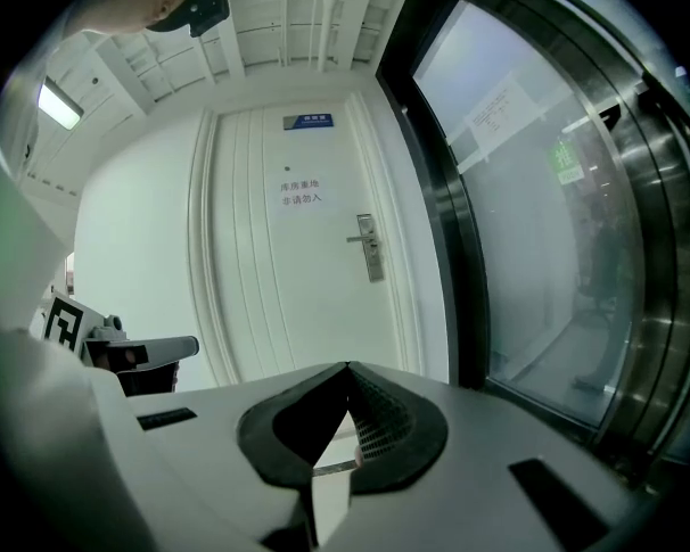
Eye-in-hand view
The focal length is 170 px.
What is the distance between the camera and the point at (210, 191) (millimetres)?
The camera is 686 mm from the point at (210, 191).
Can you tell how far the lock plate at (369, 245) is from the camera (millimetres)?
That's 819 mm.
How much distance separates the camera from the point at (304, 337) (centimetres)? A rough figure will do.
76 cm.
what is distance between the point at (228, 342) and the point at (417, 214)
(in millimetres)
It comes to 1129 mm.
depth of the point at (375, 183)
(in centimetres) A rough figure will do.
80 cm.
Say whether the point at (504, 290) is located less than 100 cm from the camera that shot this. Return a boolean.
True
